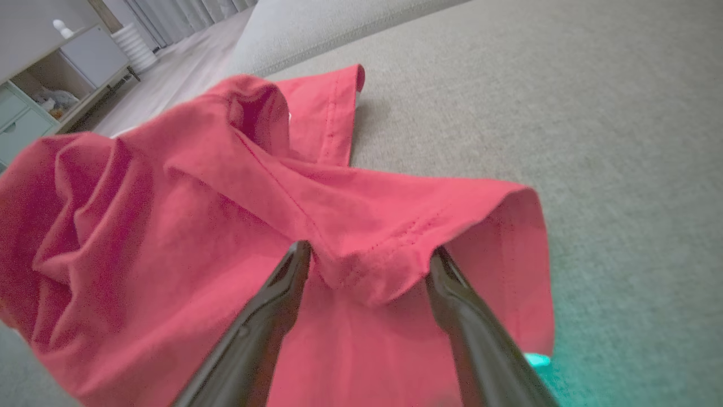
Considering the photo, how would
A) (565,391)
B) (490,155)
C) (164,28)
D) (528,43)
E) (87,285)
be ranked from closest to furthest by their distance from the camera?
(565,391), (87,285), (490,155), (528,43), (164,28)

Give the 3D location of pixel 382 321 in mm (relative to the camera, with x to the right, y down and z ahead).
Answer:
(8, 38, 110)

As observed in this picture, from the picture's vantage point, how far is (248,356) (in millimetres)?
65

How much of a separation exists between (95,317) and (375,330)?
114 mm

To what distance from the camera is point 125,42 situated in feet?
7.653

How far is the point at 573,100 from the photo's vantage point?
14.8cm

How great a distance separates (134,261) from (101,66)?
2964mm

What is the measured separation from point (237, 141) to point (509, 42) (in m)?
0.210

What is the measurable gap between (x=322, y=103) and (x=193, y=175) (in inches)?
3.64

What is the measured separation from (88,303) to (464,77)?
0.783 feet

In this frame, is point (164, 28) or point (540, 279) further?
point (164, 28)

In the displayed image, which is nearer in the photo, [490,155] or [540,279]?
[540,279]

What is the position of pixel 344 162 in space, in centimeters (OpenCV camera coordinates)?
(-1.0, -3.6, 15.8)

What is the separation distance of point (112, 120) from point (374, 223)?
2.611 m

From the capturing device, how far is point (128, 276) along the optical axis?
0.117m

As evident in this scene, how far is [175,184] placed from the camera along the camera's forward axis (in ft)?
0.404

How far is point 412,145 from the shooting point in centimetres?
16.1

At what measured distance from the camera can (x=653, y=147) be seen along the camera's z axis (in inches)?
4.71

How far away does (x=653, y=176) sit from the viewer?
113mm

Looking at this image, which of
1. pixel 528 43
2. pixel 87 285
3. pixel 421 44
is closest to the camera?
pixel 87 285

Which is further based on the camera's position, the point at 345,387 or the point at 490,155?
the point at 490,155

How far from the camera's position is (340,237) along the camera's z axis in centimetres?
10.5

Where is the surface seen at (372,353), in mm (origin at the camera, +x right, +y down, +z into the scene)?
(4, 49, 106)
